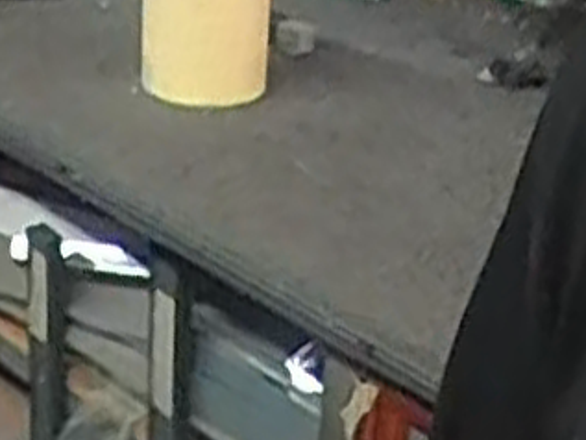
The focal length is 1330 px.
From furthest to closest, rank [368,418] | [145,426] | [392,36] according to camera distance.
1. [392,36]
2. [145,426]
3. [368,418]

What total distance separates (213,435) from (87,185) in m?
0.199

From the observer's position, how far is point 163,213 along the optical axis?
0.857 meters

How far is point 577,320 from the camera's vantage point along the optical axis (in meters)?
0.302

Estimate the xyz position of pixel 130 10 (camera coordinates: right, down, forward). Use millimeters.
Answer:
(-143, -184, 1168)

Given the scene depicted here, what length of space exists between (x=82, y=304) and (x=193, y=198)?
22.6 cm

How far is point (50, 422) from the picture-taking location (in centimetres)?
107.5

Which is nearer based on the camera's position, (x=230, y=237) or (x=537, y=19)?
(x=230, y=237)

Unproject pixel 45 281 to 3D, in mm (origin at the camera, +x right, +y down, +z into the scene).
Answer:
(-192, 48, 1025)

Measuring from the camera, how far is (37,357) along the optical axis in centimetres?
105.3

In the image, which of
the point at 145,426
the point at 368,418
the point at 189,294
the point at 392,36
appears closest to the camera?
the point at 368,418

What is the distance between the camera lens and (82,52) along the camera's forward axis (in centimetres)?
107.0

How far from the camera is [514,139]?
3.095 feet

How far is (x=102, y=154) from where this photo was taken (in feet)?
3.011

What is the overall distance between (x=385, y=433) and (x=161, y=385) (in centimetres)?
24.2

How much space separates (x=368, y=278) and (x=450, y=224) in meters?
0.081

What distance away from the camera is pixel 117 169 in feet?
2.968

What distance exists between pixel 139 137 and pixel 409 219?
0.714ft

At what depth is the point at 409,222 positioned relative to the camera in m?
0.827

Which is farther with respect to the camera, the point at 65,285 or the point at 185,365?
the point at 65,285

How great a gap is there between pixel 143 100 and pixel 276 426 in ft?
0.843

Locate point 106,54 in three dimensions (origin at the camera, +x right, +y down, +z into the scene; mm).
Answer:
(-150, -133, 1067)

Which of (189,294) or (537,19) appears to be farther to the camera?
(537,19)
